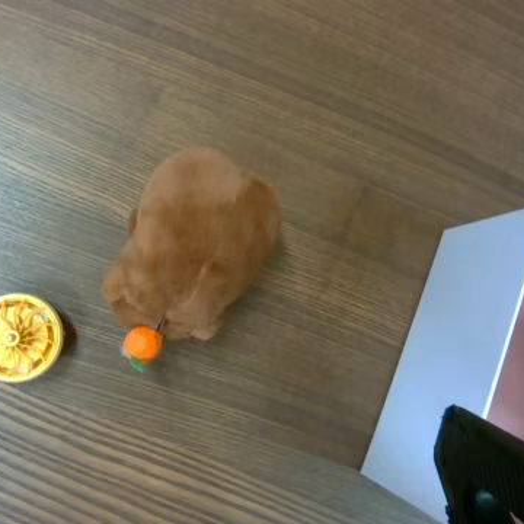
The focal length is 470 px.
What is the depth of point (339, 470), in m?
0.32
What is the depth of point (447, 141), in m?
0.37
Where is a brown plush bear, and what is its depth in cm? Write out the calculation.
Position in the image: (204, 220)
Edges: (150, 325), (236, 167)
Size in pixels = √((236 − 150)² + (325 − 167)²) = 180 px
Actual size ≈ 9.7 cm
Distance = focal length × actual size / size in pixels = 470 × 9.7 / 180 = 25.3 cm
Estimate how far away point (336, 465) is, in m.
0.32
